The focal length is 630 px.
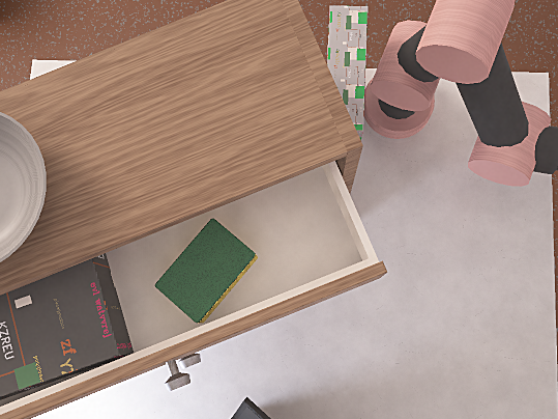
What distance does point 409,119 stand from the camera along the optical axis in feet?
3.621

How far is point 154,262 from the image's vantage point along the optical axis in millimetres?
708

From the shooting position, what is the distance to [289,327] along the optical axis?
3.553ft

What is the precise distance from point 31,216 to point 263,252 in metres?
0.246

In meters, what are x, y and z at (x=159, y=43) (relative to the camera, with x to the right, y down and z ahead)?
(-0.125, -0.175, 0.657)

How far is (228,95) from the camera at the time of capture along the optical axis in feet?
2.106

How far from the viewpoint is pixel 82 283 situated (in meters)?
0.653

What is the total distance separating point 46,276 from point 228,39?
305 mm

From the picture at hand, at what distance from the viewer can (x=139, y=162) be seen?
0.634m

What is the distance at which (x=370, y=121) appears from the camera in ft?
3.667

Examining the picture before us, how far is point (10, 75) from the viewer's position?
84.79 inches

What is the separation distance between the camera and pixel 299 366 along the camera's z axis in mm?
1070

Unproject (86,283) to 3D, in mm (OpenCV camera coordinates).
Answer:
(-201, 77, 653)

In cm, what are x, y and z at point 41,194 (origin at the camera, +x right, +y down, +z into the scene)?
(-22.8, -1.4, 60.1)

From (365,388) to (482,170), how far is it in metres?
0.403
